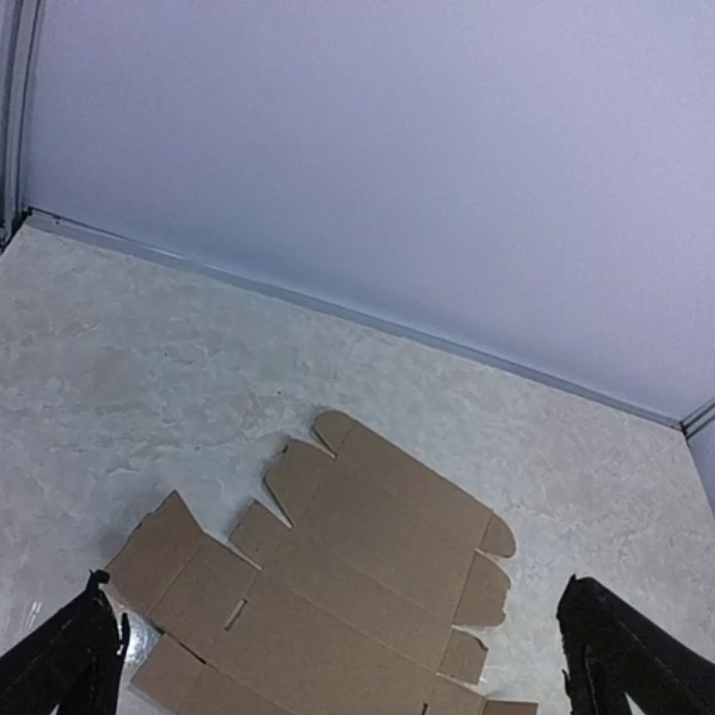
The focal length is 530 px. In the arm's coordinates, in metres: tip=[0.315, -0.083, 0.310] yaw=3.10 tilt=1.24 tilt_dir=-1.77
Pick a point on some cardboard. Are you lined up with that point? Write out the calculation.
Cardboard: pixel (338, 609)
Where the gripper would land if it went straight down: (158, 704)
Gap right in the picture ≈ 0.138 m
Gap up in the picture ≈ 0.093 m
Picture right, in the arm's axes = (cos(yaw), sin(yaw)) = (cos(3.10), sin(3.10)) = (-0.999, 0.042)
Picture up, in the arm's axes = (-sin(yaw), cos(yaw)) = (-0.042, -0.999)
Move = gap right · picture right + gap up · picture up = 0.138 · (-0.999, 0.042) + 0.093 · (-0.042, -0.999) = (-0.142, -0.087) m
New position = tip + move = (0.315, -0.083) + (-0.142, -0.087) = (0.173, -0.170) m
Length of the move = √((-0.142)² + (-0.087)²) = 0.167 m
Lined up (within 0.02 m)? 0.167 ≥ 0.02, so no
